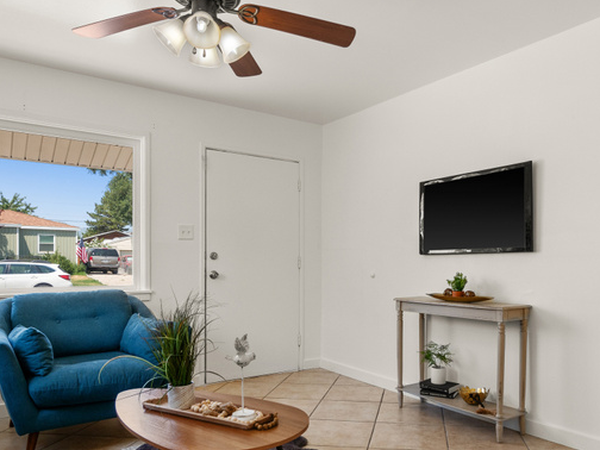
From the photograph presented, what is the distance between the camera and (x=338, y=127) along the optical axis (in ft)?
15.9

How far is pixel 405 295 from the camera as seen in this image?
12.8ft

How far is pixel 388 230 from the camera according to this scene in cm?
411

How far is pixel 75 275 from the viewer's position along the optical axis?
4.07 m

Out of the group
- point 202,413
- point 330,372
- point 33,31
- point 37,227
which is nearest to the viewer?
point 202,413

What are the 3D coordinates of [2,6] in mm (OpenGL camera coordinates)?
(-1541, 1148, -3009)

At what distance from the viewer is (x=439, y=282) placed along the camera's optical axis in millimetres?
3595

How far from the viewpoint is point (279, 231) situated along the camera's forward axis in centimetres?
477

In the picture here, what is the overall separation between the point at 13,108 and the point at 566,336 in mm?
3896

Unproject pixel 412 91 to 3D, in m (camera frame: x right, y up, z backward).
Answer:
(0.92, 1.05, -3.97)

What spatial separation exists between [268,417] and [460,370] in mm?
1902

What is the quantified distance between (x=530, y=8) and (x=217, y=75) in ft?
7.27

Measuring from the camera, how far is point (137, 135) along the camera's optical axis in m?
4.20

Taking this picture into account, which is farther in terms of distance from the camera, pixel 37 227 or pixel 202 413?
pixel 37 227

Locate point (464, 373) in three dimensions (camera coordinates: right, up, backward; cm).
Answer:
(117, -104, -332)

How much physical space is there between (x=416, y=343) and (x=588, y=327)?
1.42 metres

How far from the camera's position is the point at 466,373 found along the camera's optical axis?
3.31 m

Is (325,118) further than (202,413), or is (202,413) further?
(325,118)

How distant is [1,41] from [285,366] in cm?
322

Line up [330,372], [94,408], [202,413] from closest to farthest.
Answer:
[202,413]
[94,408]
[330,372]

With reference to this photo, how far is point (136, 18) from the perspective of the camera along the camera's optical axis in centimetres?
238

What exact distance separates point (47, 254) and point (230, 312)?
56.5 inches

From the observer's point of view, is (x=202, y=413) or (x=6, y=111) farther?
(x=6, y=111)
